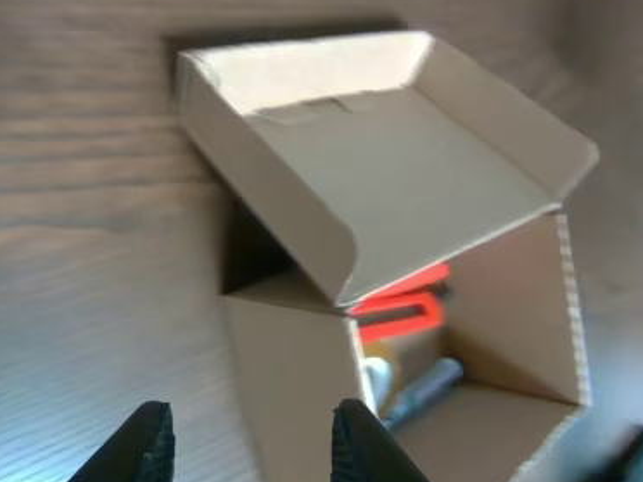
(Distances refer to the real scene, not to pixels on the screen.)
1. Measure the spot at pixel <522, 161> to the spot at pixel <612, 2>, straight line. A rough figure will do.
About 43 centimetres.
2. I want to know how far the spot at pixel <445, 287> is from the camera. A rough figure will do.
43 centimetres.
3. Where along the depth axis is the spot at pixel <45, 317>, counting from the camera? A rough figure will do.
I'd estimate 25 centimetres.
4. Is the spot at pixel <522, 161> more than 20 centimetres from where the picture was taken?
yes
